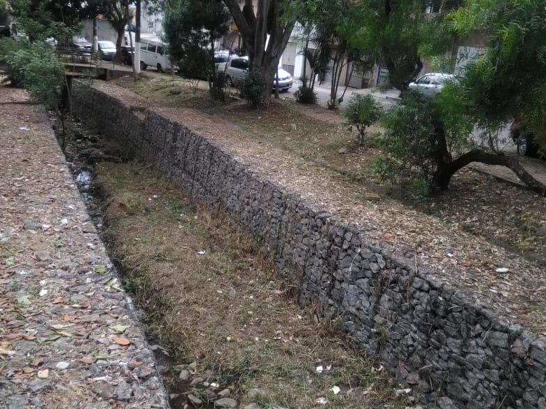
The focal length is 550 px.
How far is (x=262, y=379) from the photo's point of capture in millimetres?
5360

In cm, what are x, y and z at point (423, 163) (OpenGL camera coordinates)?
(211, 58, -785)

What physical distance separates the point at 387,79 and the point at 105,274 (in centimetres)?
564

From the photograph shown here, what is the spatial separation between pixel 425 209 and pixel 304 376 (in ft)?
10.6

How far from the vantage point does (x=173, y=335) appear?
613 centimetres

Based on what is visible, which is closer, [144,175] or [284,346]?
[284,346]

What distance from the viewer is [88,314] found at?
4060mm

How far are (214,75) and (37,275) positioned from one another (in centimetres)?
1247

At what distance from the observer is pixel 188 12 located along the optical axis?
1557 centimetres

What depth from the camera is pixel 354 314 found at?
19.2 feet

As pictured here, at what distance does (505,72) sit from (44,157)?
6201 mm

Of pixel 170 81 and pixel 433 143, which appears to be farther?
pixel 170 81

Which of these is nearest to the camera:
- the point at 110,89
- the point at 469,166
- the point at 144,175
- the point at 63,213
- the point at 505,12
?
the point at 505,12

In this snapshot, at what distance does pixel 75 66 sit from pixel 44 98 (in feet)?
22.0

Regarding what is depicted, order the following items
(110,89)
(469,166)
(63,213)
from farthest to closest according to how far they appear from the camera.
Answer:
1. (110,89)
2. (469,166)
3. (63,213)

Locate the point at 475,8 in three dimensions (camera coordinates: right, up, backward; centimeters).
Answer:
(177, 172, -489)

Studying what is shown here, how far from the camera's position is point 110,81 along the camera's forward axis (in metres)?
20.7

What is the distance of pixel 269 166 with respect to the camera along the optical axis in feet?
28.2

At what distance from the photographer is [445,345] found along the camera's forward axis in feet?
15.7

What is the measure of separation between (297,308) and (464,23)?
12.0 ft

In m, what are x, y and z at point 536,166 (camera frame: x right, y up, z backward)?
(4.52, 0.65, -9.65)

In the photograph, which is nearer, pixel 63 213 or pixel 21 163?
pixel 63 213

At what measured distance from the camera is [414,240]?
5776 millimetres
